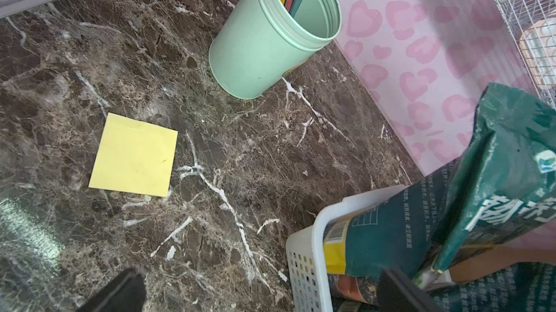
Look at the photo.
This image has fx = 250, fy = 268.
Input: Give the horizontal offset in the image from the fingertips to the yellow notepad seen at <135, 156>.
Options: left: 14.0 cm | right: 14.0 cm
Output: left: 14.0 cm
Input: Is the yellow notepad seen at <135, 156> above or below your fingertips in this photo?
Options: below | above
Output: above
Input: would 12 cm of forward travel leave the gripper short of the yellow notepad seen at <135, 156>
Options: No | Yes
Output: Yes
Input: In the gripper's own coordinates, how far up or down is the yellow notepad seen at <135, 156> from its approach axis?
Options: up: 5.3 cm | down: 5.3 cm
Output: down: 5.3 cm
